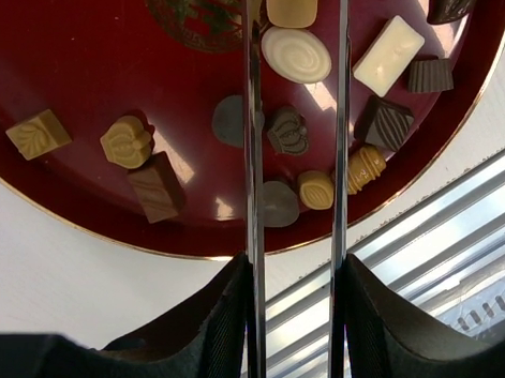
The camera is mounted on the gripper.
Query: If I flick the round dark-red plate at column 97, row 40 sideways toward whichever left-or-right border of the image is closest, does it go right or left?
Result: Left
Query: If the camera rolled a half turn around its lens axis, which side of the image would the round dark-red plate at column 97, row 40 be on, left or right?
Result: Right
